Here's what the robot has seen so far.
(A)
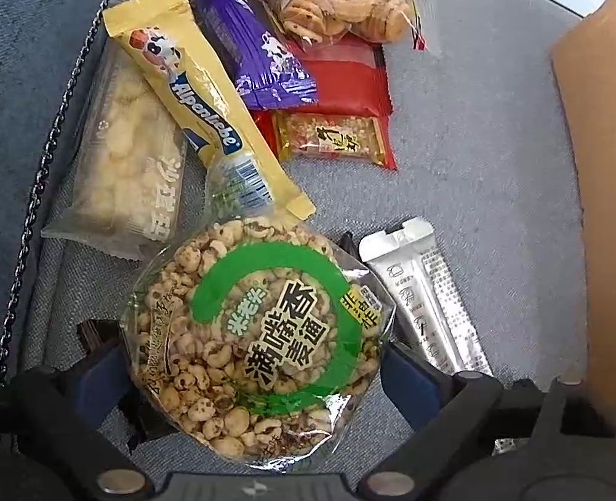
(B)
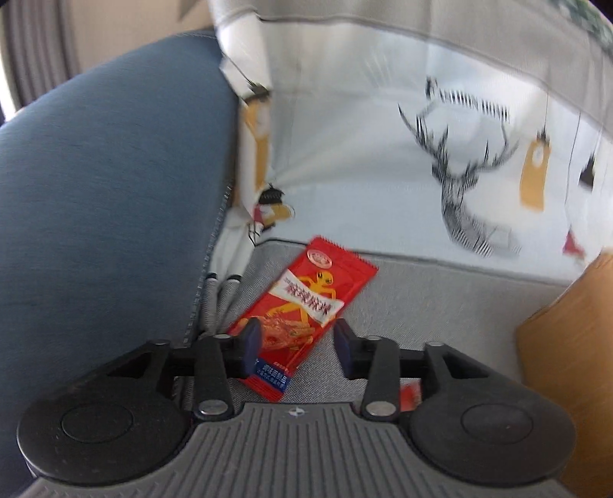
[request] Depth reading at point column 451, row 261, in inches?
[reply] around 11 inches
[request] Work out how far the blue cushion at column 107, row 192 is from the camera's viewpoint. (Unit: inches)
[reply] around 4 inches
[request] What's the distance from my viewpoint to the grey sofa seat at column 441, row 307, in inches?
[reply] around 9 inches
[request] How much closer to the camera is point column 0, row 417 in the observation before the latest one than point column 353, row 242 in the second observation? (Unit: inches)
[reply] 8 inches
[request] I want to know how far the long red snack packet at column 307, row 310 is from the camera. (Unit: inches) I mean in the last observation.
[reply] around 8 inches
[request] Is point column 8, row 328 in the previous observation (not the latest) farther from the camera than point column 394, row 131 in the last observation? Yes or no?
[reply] no
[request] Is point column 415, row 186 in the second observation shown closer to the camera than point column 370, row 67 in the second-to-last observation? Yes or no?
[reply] no
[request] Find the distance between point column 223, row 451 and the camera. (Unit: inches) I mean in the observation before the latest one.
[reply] around 5 inches
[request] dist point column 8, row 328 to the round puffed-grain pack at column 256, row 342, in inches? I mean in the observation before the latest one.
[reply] around 3 inches
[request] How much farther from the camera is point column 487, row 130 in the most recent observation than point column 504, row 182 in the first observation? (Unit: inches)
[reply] 2 inches
